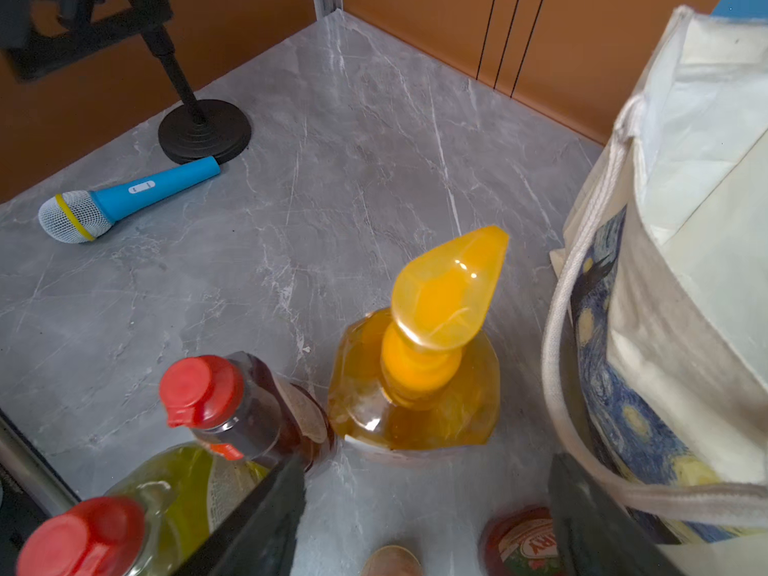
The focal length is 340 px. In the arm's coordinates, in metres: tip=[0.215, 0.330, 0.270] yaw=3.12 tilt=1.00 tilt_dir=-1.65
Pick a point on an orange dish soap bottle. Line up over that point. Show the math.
Orange dish soap bottle: at (415, 375)
Going straight down, the gripper lands at: (405, 489)
Error right in the picture ≈ -0.003 m
Error up in the picture ≈ 0.034 m
Picture right, in the arm's axes = (cos(yaw), sin(yaw)) = (cos(3.12), sin(3.12)) = (-1.000, 0.022)
Picture up, in the arm's axes = (-sin(yaw), cos(yaw)) = (-0.022, -1.000)
Move = error right × picture right + error up × picture up = -0.003 × (-1.000, 0.022) + 0.034 × (-0.022, -1.000) = (0.002, -0.034) m
Target = tip + move = (0.215, 0.330) + (0.002, -0.034) = (0.217, 0.296) m
Distance to move = √(0.002² + (-0.034)²) = 0.034 m
Already lined up (within 0.02 m)? 0.034 ≥ 0.02, so no
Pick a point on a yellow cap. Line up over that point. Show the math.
Yellow cap: at (446, 283)
Going straight down, the gripper lands at: (405, 489)
Error right in the picture ≈ 0.005 m
Error up in the picture ≈ 0.051 m
Picture right, in the arm's axes = (cos(yaw), sin(yaw)) = (cos(3.12), sin(3.12)) = (-1.000, 0.022)
Picture up, in the arm's axes = (-sin(yaw), cos(yaw)) = (-0.022, -1.000)
Move = error right × picture right + error up × picture up = 0.005 × (-1.000, 0.022) + 0.051 × (-0.022, -1.000) = (-0.006, -0.051) m
Target = tip + move = (0.215, 0.330) + (-0.006, -0.051) = (0.209, 0.279) m
Distance to move = √((-0.006)² + (-0.051)²) = 0.051 m
Already lined up (within 0.02 m)? 0.051 ≥ 0.02, so no
